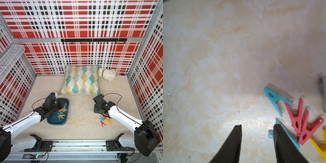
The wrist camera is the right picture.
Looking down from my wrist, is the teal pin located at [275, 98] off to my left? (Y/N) N
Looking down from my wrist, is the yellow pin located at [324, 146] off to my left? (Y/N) N
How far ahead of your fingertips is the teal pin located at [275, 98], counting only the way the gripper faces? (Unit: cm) 7.0 centimetres
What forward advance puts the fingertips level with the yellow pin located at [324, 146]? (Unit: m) 0.032 metres
